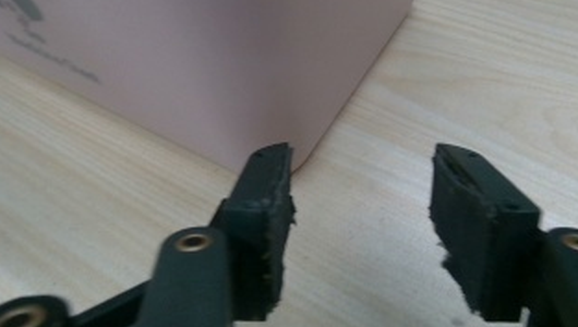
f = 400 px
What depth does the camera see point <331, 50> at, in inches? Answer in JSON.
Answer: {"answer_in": 5.2}
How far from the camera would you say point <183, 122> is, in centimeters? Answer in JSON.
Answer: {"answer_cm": 14.4}
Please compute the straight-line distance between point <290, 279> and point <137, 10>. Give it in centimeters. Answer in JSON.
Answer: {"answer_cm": 9.8}
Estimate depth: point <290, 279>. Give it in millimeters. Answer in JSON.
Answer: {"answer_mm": 143}
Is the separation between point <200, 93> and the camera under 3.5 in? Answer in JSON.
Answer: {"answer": false}
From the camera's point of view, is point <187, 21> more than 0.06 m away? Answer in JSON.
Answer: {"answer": true}
